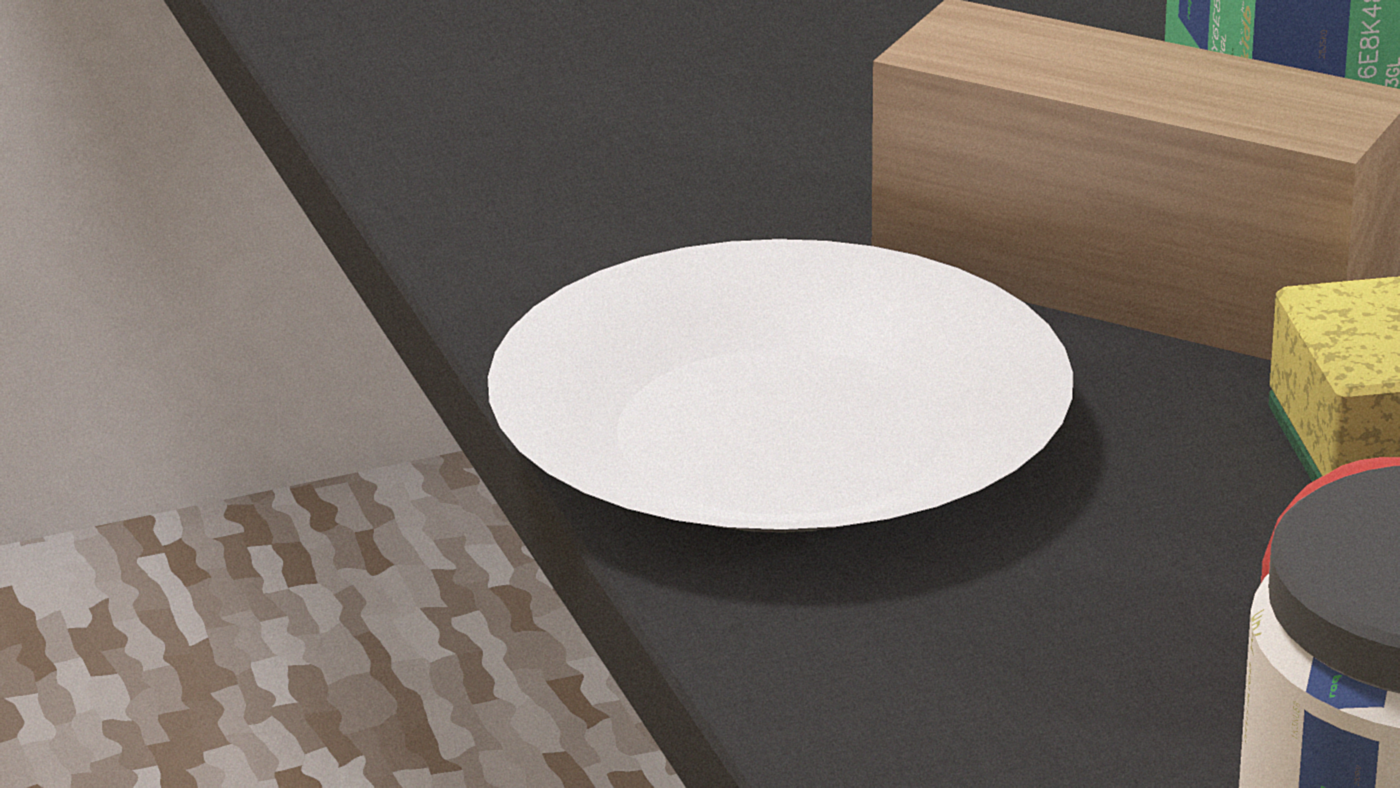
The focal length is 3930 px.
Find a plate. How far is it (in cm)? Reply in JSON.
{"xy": [780, 384], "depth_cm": 116.9}
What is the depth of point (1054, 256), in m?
1.206
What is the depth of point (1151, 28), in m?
1.394
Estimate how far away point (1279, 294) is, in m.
1.140
